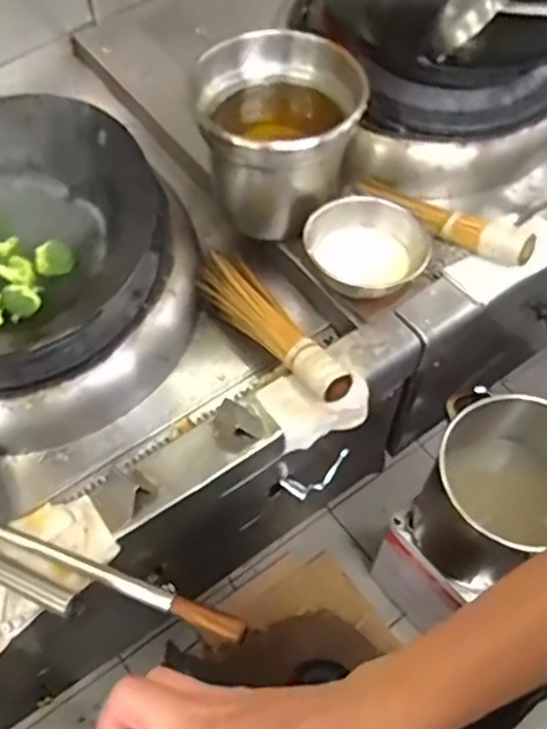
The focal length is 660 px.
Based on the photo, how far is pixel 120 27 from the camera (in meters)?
1.257

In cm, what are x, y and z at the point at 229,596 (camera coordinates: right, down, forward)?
(-10.0, 52.4, 144.2)

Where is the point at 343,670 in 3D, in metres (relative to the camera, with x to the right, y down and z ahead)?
(0.151, 0.659, 1.367)

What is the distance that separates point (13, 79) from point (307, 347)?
0.835m

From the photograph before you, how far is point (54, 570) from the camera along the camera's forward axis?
72.7 centimetres

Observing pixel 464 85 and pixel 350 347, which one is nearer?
pixel 350 347

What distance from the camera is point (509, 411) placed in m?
1.083

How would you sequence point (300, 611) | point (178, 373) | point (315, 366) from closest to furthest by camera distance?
point (315, 366)
point (178, 373)
point (300, 611)

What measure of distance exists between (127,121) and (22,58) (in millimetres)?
235

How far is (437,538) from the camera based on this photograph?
3.785 ft

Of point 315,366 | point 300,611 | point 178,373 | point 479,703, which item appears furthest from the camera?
point 300,611

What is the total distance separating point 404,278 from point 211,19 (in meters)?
0.757

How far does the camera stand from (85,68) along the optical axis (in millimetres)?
1269

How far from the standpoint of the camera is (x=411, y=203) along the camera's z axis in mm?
1031

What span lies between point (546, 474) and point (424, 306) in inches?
14.92

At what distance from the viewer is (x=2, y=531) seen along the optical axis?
0.747 meters

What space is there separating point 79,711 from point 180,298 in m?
0.934

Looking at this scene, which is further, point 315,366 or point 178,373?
point 178,373

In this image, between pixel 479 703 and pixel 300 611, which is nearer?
pixel 479 703

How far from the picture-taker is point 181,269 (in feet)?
3.132

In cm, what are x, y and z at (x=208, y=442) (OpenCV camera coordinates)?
(-8.4, 10.1, 84.2)

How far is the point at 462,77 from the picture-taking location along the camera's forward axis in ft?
3.367

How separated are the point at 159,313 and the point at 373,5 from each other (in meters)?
0.595
